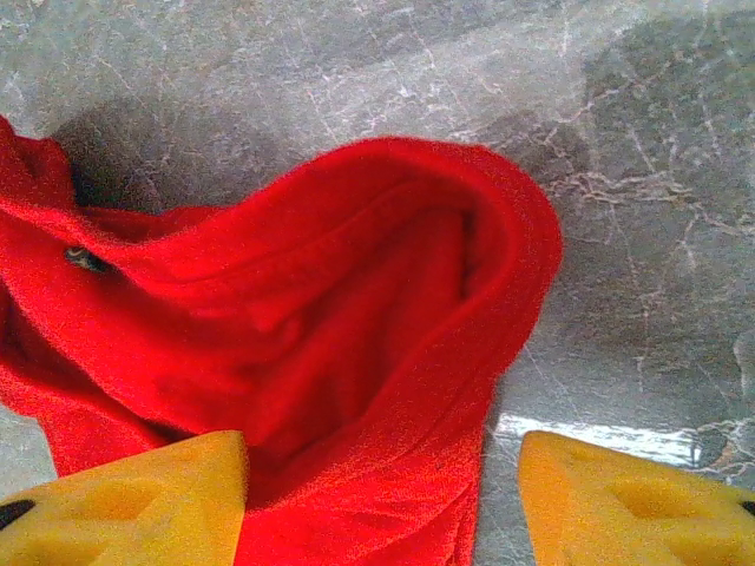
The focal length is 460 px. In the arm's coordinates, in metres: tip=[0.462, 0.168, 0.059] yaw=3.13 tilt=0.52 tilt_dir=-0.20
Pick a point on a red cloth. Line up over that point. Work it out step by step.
Red cloth: at (339, 317)
Spot straight below the gripper: (405, 425)
Gap right in the image ≈ -0.021 m
Gap up in the image ≈ 0.019 m
Image right, in the arm's axes = (cos(yaw), sin(yaw)) = (cos(3.13), sin(3.13)) = (-1.000, 0.012)
Image up, in the arm's axes = (-sin(yaw), cos(yaw)) = (-0.012, -1.000)
Move = gap right × image right + gap up × image up = -0.021 × (-1.000, 0.012) + 0.019 × (-0.012, -1.000) = (0.021, -0.019) m
Goal = tip + move = (0.462, 0.168) + (0.021, -0.019) = (0.483, 0.149) m
Distance to move = √(0.021² + (-0.019)²) = 0.028 m
Already lined up (within 0.02 m)? 0.028 ≥ 0.02, so no
